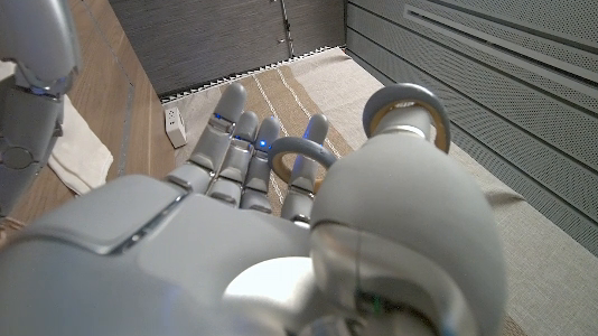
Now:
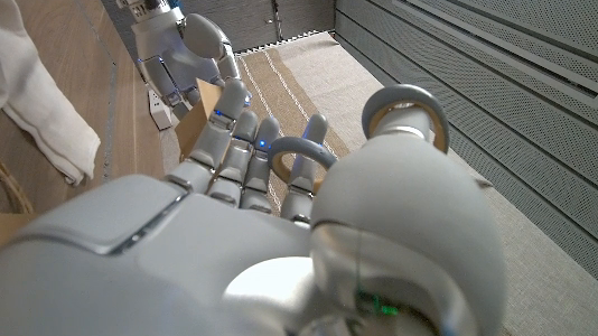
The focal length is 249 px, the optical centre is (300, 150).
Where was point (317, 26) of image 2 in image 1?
[328, 43]
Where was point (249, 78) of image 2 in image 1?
[261, 95]
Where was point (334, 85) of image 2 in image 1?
[347, 99]
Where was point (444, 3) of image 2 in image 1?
[457, 14]
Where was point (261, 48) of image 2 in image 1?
[273, 66]
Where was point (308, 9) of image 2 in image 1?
[320, 27]
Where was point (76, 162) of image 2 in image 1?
[87, 180]
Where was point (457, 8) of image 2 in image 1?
[471, 18]
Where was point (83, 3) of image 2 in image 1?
[103, 28]
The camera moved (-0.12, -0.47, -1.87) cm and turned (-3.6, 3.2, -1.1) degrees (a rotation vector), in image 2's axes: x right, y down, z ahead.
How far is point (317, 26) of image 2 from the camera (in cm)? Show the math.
Match in image 1: (328, 43)
Lens distortion: small, but non-square pixels can throw off triangulation
Estimated depth ≈ 234.5 cm
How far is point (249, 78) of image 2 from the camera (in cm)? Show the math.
Match in image 1: (261, 95)
Lens distortion: small
Corrected for the turn = (261, 95) rotated by (3.6, -3.2, 1.1) degrees = (247, 77)
Parallax in x = 247 − 249 = -2 px, too small to triangulate
Estimated depth ≈ 102.7 cm
